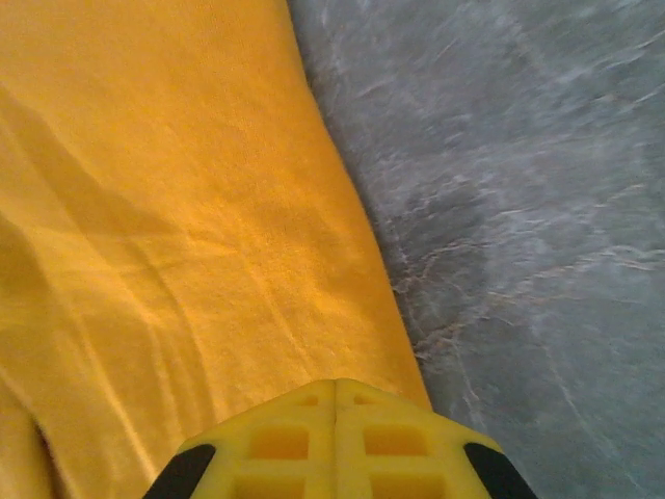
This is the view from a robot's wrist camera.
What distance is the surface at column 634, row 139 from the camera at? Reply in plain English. The camera is 4.0 inches from the surface at column 634, row 139.
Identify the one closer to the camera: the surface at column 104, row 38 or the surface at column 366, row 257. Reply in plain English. The closer one is the surface at column 366, row 257.
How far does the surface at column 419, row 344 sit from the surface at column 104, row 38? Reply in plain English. That's roughly 5.6 inches.
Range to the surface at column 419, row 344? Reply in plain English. 4.6 inches, roughly.
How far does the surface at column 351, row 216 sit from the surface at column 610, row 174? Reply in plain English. Looks like 2.7 inches.
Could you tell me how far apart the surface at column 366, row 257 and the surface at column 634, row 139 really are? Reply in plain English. That's roughly 2.9 inches.
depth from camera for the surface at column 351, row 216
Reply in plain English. It's 4.5 inches away.
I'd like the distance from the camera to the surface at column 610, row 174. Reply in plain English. It's 4.1 inches away.
